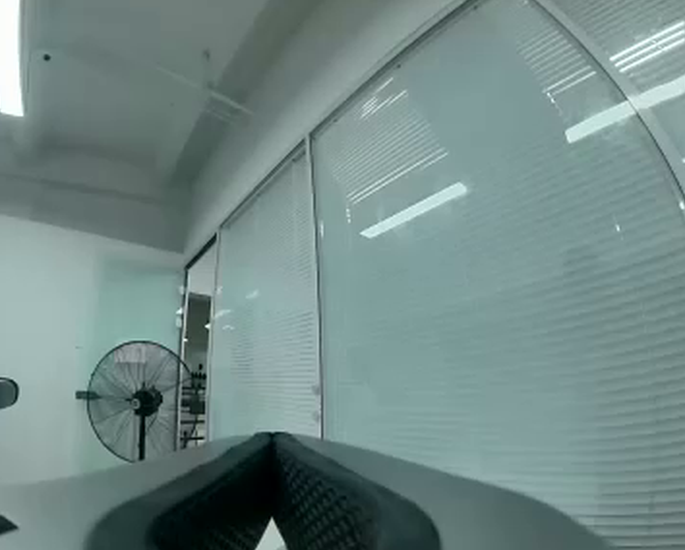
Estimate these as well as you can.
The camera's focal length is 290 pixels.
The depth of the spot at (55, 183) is 1.94 meters.
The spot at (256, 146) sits 1.83 meters from the camera.
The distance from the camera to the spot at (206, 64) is 1.74 meters.
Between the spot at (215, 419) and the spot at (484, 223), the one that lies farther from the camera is the spot at (215, 419).
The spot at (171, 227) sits 2.65 meters from the camera.
